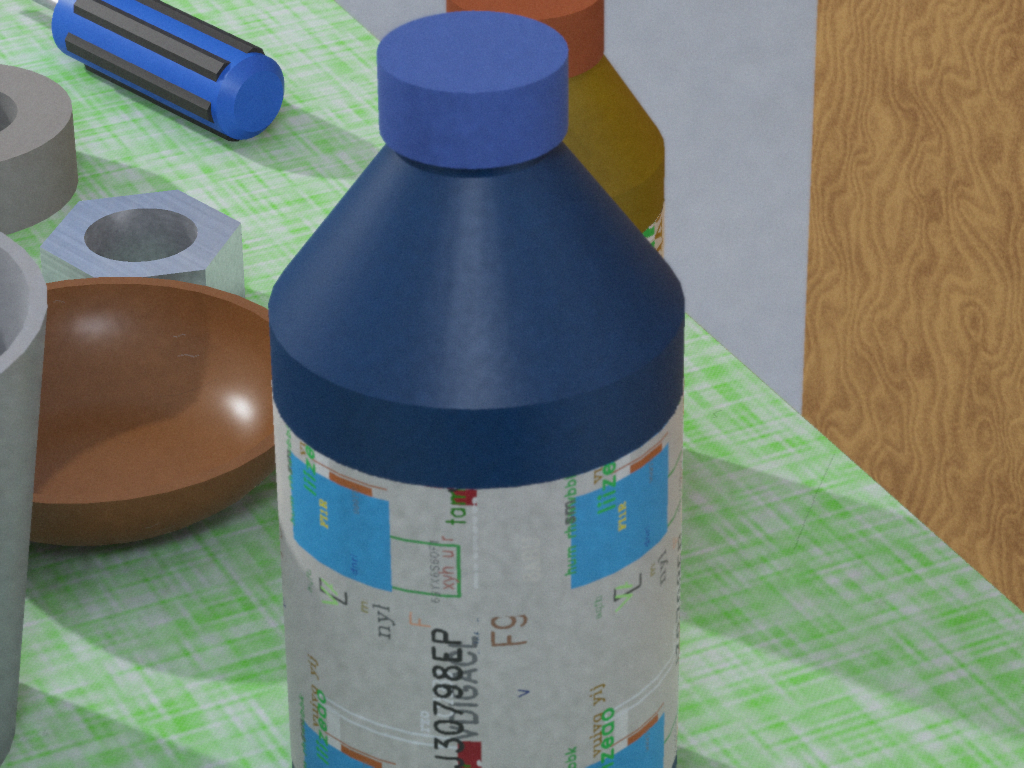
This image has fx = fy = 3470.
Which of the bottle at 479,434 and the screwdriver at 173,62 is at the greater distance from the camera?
The screwdriver
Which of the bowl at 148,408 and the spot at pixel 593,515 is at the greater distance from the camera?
The bowl at 148,408
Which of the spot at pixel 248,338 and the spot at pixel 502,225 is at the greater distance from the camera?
The spot at pixel 248,338
